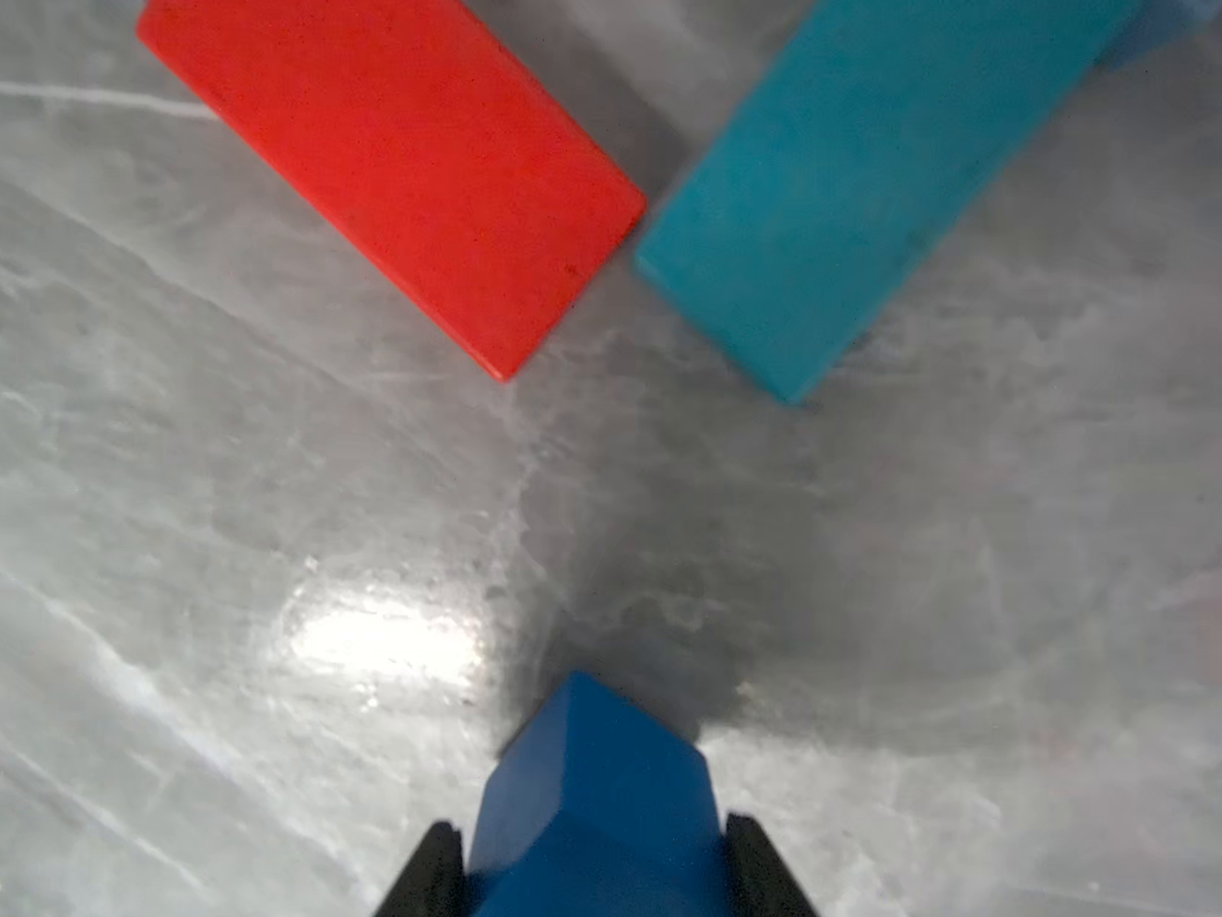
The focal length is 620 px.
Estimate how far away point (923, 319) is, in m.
0.094
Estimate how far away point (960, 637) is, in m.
0.106
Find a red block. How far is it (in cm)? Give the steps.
Pixel: (391, 153)
Opposite edges: (309, 201), (481, 21)
Span in pixels = √((481 - 309)² + (201 - 21)²) = 249 px
Physical span ≈ 3.0 cm
Distance from the camera = focal length × physical span / span in pixels = 620 × 3.0 / 249 = 7.5 cm
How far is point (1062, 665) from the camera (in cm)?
10.7
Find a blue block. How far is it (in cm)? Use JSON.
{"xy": [596, 776], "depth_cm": 8.6}
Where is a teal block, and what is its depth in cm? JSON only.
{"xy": [880, 153], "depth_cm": 7.8}
